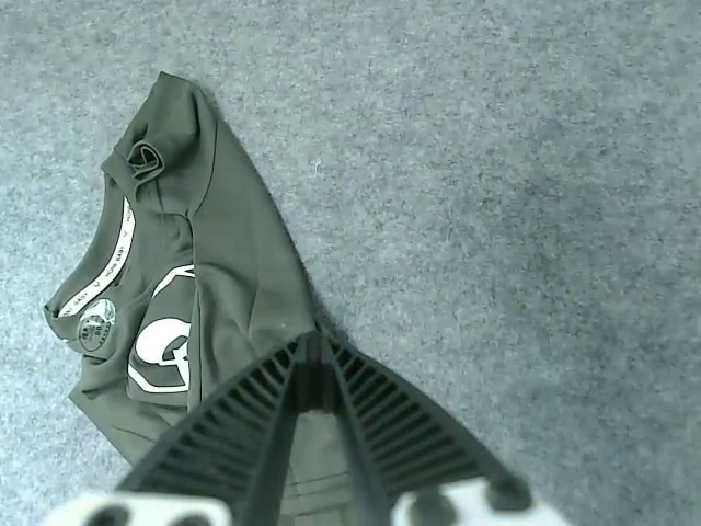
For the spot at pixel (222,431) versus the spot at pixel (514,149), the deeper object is the spot at pixel (514,149).
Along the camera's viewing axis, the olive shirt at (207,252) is 338 mm out.
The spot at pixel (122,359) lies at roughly 317 mm from the camera.
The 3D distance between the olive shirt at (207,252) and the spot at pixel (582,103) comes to 269 mm.
